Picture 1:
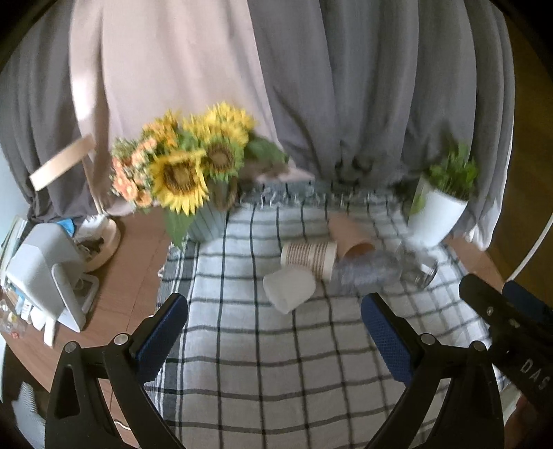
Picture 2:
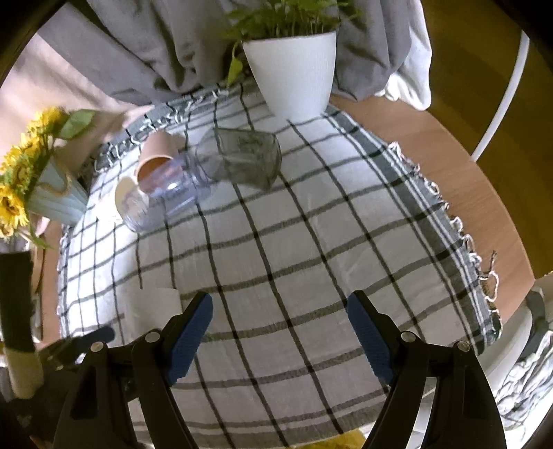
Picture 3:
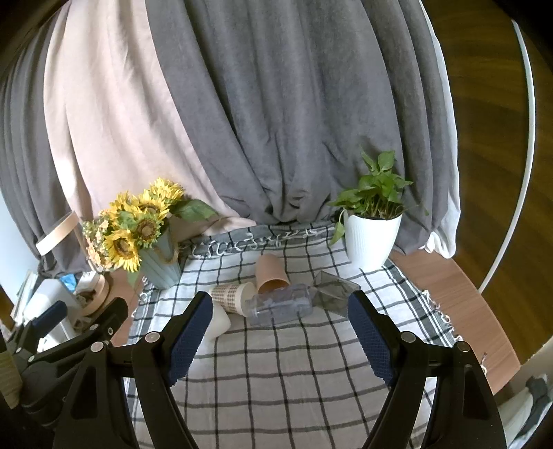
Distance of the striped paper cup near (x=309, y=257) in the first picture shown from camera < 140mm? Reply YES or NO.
NO

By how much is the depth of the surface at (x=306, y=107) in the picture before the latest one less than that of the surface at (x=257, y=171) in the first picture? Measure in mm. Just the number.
247

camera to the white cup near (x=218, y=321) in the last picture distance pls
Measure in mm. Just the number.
372

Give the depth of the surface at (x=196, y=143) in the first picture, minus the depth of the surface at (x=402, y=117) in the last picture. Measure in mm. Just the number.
-93

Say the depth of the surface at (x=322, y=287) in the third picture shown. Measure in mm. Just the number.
409

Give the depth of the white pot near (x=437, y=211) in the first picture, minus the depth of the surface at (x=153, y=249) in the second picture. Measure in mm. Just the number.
106

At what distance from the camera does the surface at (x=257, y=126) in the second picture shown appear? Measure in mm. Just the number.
324

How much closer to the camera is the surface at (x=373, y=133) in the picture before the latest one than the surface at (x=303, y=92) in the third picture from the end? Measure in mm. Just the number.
79

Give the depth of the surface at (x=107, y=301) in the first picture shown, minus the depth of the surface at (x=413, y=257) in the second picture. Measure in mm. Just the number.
123

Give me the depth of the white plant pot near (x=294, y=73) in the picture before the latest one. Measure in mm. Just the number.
226

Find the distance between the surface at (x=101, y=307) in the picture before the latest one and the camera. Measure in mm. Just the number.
235

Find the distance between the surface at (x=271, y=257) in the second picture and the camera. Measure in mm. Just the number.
229

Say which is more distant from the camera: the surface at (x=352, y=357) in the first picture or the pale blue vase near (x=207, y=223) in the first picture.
pale blue vase near (x=207, y=223) in the first picture

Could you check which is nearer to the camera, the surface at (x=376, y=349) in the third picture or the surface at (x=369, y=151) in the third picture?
surface at (x=376, y=349) in the third picture

